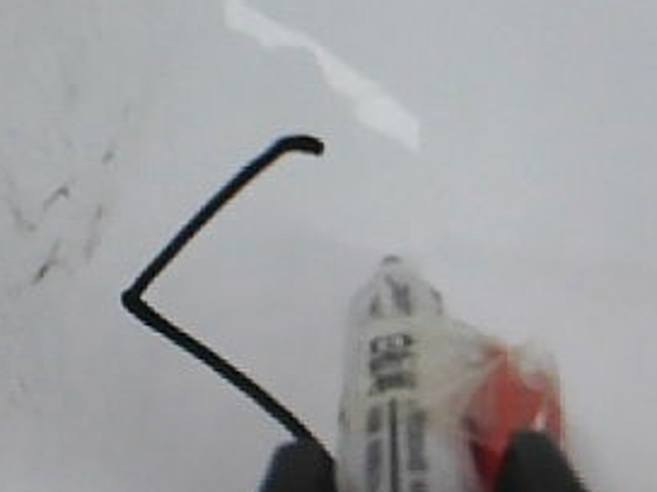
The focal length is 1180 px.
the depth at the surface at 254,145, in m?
Approximately 0.224 m
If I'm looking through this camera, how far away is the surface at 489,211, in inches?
Approximately 7.8 in
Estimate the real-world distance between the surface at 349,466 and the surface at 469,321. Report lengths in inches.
Approximately 3.3 in
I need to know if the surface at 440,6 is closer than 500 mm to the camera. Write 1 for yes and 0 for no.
1
